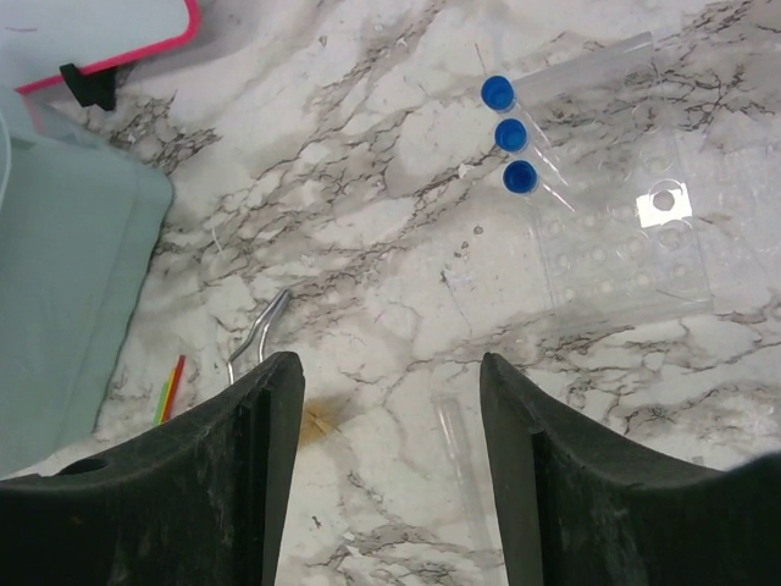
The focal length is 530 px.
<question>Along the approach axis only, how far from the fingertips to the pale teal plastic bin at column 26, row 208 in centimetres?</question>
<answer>about 15 centimeters</answer>
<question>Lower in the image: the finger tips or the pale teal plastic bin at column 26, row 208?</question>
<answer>the finger tips</answer>
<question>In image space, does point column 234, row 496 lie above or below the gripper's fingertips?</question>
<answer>below</answer>
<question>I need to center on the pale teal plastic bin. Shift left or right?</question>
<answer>left</answer>
